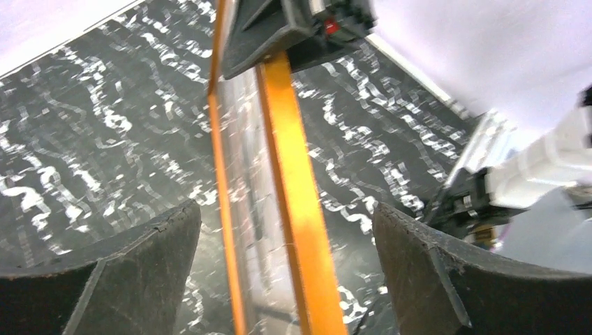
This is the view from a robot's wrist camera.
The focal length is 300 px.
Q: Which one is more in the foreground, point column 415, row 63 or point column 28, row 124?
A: Point column 28, row 124.
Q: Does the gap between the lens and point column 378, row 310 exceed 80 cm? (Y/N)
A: N.
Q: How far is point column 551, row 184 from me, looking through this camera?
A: Approximately 39.2 cm.
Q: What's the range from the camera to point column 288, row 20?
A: Approximately 16.6 cm.
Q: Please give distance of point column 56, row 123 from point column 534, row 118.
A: Approximately 94.7 cm.
